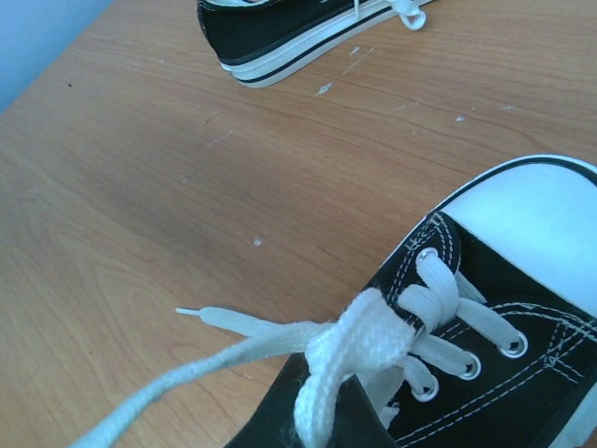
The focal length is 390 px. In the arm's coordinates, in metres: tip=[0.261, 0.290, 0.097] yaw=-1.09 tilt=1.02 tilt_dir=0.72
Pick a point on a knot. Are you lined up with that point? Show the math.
Knot: pixel (371, 339)
Going straight down, the gripper lands at: (394, 409)
Error right in the picture ≈ 0.015 m (measured parallel to the ground, though from here the point appears left of the landing spot)
Error up in the picture ≈ 0.006 m
Picture right, in the arm's axes = (cos(yaw), sin(yaw)) = (cos(-1.09), sin(-1.09)) = (0.462, -0.887)
Picture up, in the arm's axes = (-sin(yaw), cos(yaw)) = (0.887, 0.462)
Move = error right * picture right + error up * picture up = 0.015 * (0.462, -0.887) + 0.006 * (0.887, 0.462) = (0.012, -0.011) m
New position = tip + move = (0.261, 0.290) + (0.012, -0.011) = (0.273, 0.279) m
Length of the move = sqrt(0.012^2 + (-0.011)^2) = 0.016 m
Lined up (within 0.02 m)? 0.016 < 0.02, so yes
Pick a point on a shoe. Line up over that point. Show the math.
Shoe: pixel (484, 340)
Going straight down, the gripper lands at: (394, 409)
Error right in the picture ≈ 0.040 m
Error up in the picture ≈ 0.016 m
Picture right, in the arm's axes = (cos(yaw), sin(yaw)) = (cos(-1.09), sin(-1.09)) = (0.462, -0.887)
Picture up, in the arm's axes = (-sin(yaw), cos(yaw)) = (0.887, 0.462)
Move = error right * picture right + error up * picture up = 0.040 * (0.462, -0.887) + 0.016 * (0.887, 0.462) = (0.033, -0.028) m
New position = tip + move = (0.261, 0.290) + (0.033, -0.028) = (0.294, 0.262) m
Length of the move = sqrt(0.033^2 + (-0.028)^2) = 0.043 m
Lined up to begin with (within 0.02 m)? 0.043 >= 0.02, so no
